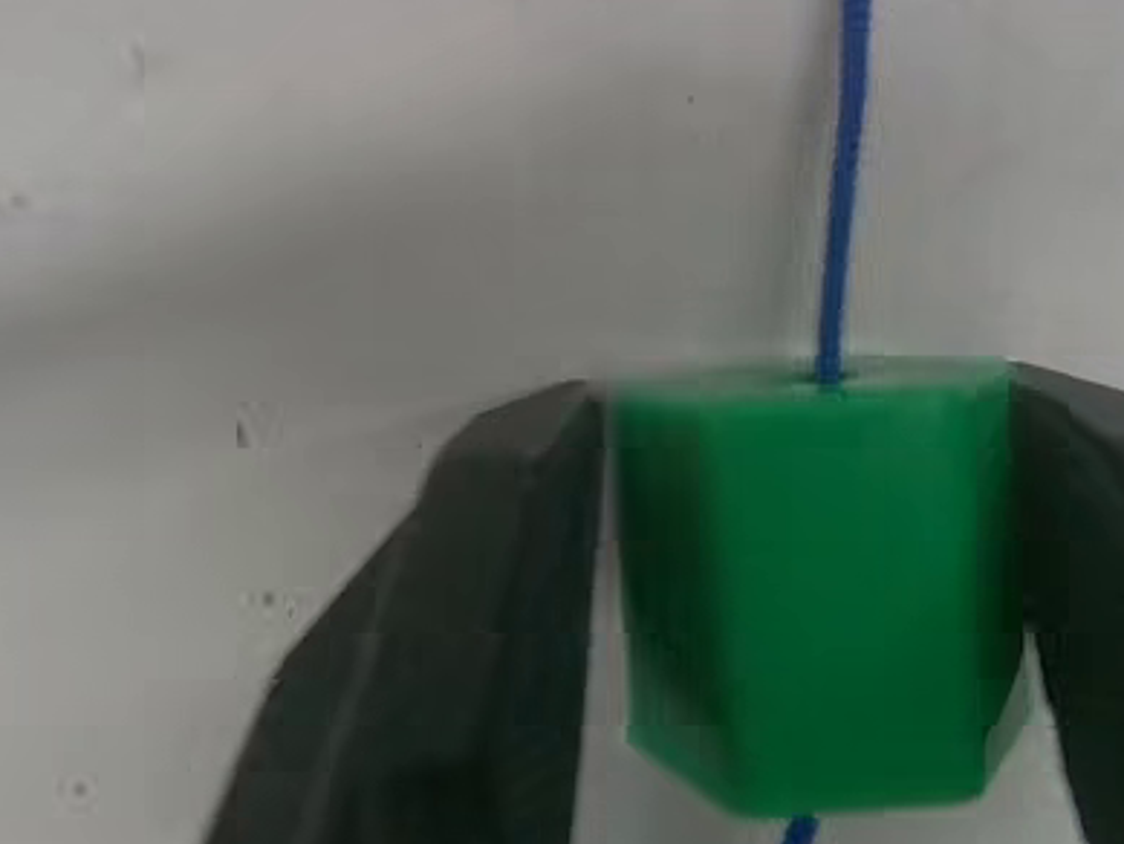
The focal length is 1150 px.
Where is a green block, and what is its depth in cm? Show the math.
Location: (819, 547)
Edges: (810, 382), (835, 809)
Apparent size = √((835 − 810)² + (809 − 382)²) = 428 px
Real size ≈ 3.2 cm
Depth = focal length × real size / apparent size = 1150 × 3.2 / 428 = 8.6 cm
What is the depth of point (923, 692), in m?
0.082
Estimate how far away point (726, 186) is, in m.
0.101
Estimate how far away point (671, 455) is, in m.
0.086
